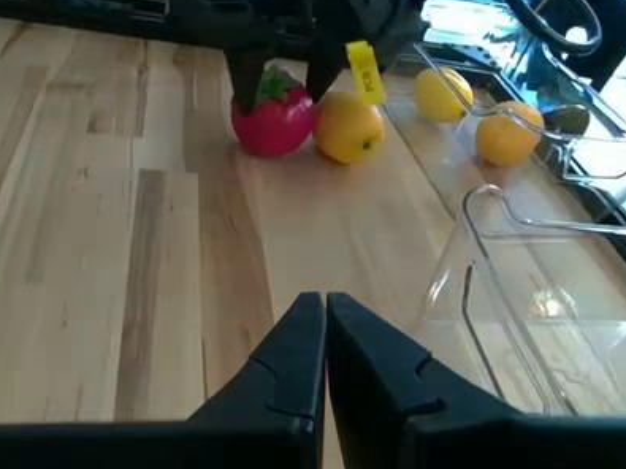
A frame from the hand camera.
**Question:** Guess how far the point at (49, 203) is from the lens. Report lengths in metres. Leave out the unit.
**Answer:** 0.33

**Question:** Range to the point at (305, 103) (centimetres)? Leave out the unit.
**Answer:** 41

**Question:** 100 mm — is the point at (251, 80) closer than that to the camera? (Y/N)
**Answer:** N

